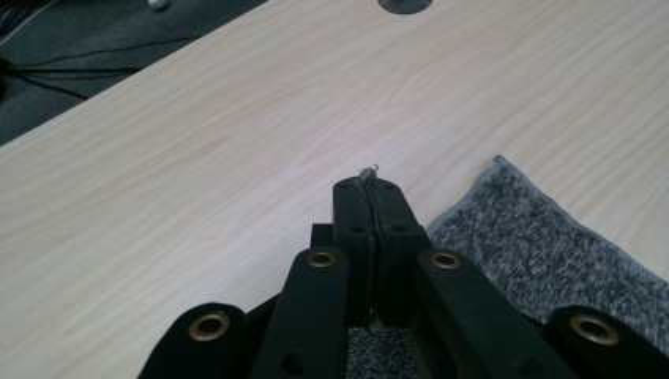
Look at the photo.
- Which of the cloth at pixel (543, 243) or the spot at pixel (594, 125) is the shorter distance from the camera?
- the cloth at pixel (543, 243)
- What's the camera depth reading for the spot at pixel (29, 262)?
- approx. 22.6cm
- How far into the scene is the spot at pixel (617, 264), counting from the camera?
- approx. 19.0cm
- Compare the depth of the spot at pixel (106, 168) and the spot at pixel (29, 349); which is closer to the camera?
- the spot at pixel (29, 349)
- Depth to the spot at pixel (650, 315), please.
- approx. 17.9cm
- Could you estimate how far the spot at pixel (213, 223) is from the camera?
- approx. 22.6cm
